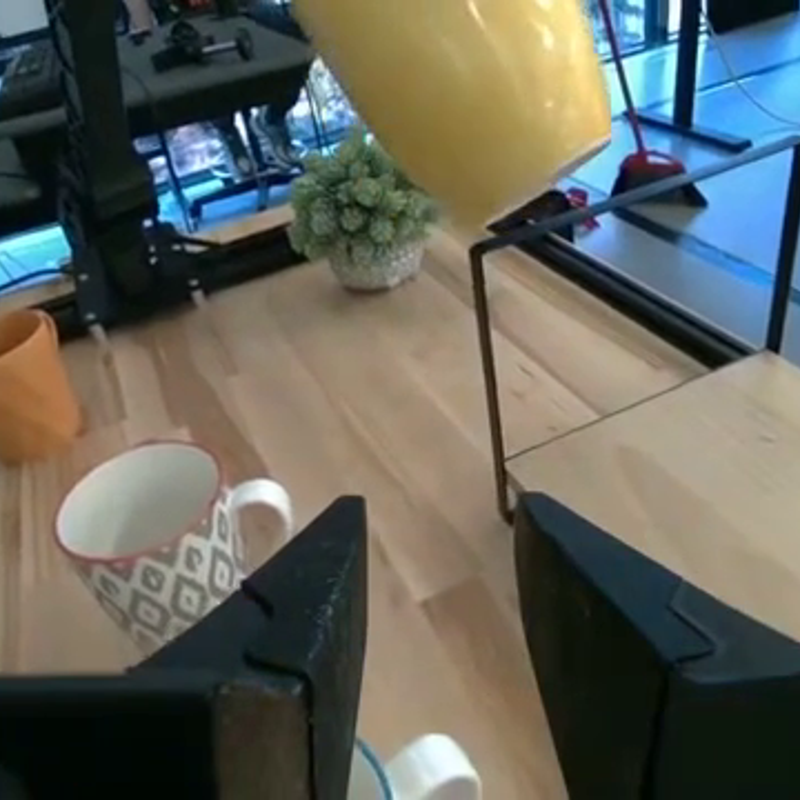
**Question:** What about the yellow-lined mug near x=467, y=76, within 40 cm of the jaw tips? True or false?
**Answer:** true

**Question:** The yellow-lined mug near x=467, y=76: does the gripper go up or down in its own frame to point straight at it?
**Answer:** up

